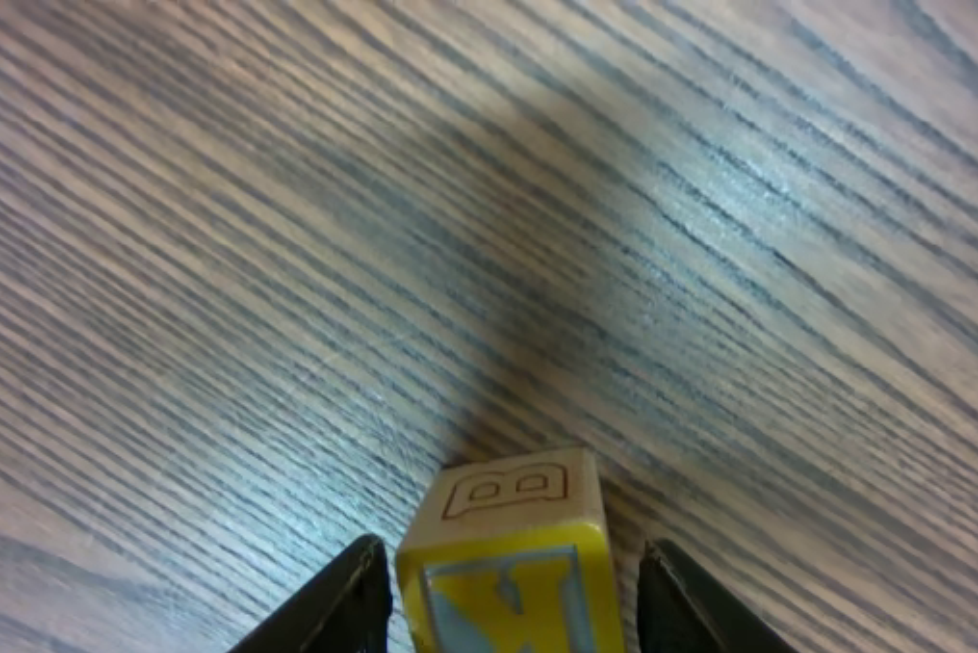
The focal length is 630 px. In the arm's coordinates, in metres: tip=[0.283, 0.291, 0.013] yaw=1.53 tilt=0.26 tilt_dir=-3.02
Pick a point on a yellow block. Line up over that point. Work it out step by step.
Yellow block: at (516, 574)
Spot straight below the gripper: (509, 571)
Error right in the picture: about 0.002 m
Error up in the picture: about 0.005 m
Picture right, in the arm's axes = (cos(yaw), sin(yaw)) = (cos(1.53), sin(1.53)) = (0.041, 0.999)
Picture up, in the arm's axes = (-sin(yaw), cos(yaw)) = (-0.999, 0.041)
Move = error right * picture right + error up * picture up = 0.002 * (0.041, 0.999) + 0.005 * (-0.999, 0.041) = (-0.005, 0.002) m
Target = tip + move = (0.283, 0.291) + (-0.005, 0.002) = (0.278, 0.293) m
Length of the move = sqrt((-0.005)^2 + 0.002^2) = 0.005 m
Lined up already (within 0.02 m)? 0.005 < 0.02, so yes
